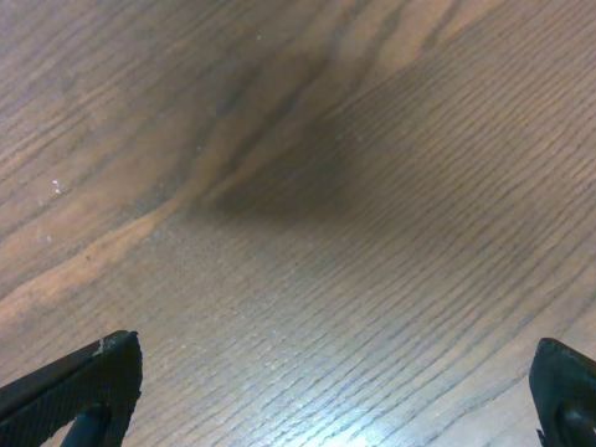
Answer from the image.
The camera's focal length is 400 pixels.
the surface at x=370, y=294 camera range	8.0 inches
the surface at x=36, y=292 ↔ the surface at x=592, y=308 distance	11.3 inches
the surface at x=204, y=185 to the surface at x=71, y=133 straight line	3.2 inches
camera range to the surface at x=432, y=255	8.0 inches
